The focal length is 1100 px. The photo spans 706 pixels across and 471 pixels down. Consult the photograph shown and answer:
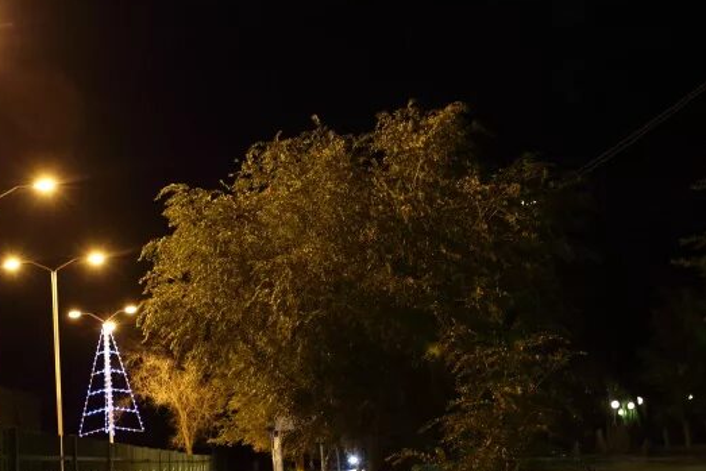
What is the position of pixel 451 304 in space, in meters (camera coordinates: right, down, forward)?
(1.31, 0.93, 15.05)

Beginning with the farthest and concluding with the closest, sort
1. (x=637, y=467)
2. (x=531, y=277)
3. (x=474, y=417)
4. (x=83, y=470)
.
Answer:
(x=637, y=467), (x=531, y=277), (x=83, y=470), (x=474, y=417)

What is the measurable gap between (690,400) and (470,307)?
154ft

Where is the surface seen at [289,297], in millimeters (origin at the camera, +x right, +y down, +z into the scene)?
(-858, 838, 14856)

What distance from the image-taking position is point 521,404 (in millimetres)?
9574

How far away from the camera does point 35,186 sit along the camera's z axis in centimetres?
2283

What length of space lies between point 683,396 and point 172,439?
26323 mm

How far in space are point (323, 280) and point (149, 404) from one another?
43.4 m

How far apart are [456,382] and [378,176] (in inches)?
135

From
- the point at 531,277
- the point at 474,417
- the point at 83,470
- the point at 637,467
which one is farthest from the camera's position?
the point at 637,467

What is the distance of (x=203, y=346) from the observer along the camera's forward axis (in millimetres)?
16429

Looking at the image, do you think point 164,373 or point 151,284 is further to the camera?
point 164,373

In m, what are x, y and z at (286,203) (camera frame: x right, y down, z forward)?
(-0.92, -0.45, 15.31)

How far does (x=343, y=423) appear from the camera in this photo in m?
16.6

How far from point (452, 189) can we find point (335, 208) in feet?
5.79

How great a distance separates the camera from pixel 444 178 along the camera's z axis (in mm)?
15600

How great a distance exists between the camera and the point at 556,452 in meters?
11.2

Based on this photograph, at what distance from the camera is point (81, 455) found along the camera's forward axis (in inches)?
549

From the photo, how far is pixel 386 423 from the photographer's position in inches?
643

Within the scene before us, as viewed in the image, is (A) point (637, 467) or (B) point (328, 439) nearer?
(B) point (328, 439)

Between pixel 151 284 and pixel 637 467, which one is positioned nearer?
pixel 151 284

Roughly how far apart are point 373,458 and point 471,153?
4836 mm

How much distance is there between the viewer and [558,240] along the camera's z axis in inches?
690
